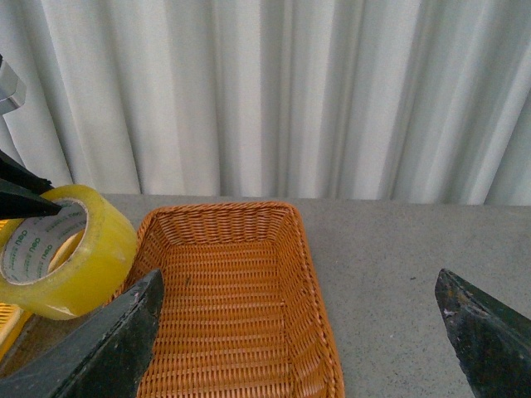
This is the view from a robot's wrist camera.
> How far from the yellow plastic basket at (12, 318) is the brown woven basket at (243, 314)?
About 25.7 cm.
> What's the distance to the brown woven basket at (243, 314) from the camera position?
About 41.5 cm.
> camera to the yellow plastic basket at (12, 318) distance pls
It's about 36.0 cm away.
